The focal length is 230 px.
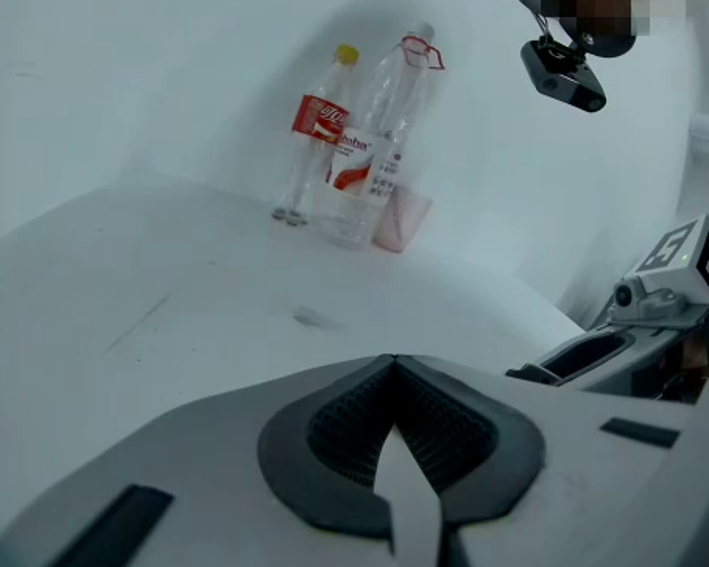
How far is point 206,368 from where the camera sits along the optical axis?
0.12m

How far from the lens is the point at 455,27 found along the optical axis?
8.11 inches

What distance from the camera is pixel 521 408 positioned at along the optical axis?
5.7 centimetres

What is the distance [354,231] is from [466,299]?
0.18m

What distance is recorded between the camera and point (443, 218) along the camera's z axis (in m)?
0.41

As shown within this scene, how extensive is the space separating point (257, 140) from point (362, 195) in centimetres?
17.2

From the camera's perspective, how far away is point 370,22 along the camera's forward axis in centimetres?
20.1

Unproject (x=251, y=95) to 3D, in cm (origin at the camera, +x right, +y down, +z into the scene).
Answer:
(-14.7, -24.0, 24.5)

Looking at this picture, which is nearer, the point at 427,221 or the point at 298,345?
the point at 298,345

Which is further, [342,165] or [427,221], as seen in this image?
[427,221]

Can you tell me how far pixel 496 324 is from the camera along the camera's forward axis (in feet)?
0.90

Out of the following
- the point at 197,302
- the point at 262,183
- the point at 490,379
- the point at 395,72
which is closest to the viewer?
the point at 490,379

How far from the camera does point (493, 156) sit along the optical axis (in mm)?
343

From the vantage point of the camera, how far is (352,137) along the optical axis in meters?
0.24

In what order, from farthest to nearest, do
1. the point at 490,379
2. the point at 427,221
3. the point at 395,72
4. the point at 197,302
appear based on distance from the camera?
the point at 427,221
the point at 395,72
the point at 197,302
the point at 490,379

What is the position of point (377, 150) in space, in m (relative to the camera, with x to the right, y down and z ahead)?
(0.023, -0.151, 0.238)

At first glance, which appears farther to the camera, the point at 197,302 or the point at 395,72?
the point at 395,72

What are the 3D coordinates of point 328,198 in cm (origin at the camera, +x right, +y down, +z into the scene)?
(-3.5, -10.6, 28.4)

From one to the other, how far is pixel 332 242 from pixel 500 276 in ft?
1.31

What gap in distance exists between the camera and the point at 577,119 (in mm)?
306

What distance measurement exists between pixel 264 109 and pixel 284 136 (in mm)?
46

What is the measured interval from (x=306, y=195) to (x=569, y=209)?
65.9cm
